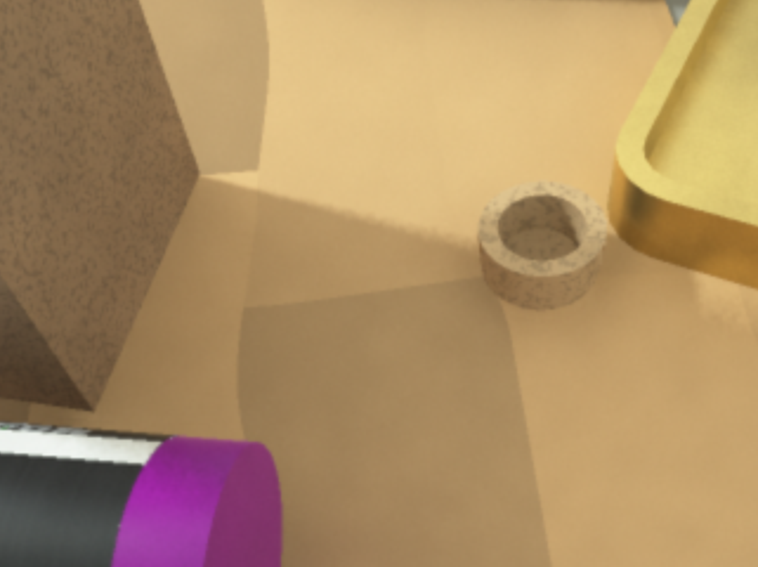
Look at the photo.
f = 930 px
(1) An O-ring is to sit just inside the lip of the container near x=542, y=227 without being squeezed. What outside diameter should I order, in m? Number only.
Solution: 0.021
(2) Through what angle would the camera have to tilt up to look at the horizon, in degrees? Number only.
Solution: 50
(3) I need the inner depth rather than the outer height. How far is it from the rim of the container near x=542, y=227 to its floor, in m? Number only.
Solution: 0.011
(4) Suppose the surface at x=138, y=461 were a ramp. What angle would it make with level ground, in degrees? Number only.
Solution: 26
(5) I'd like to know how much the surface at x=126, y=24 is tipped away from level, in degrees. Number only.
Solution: 90
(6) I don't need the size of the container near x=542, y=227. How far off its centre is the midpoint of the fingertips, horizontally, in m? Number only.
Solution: 0.135
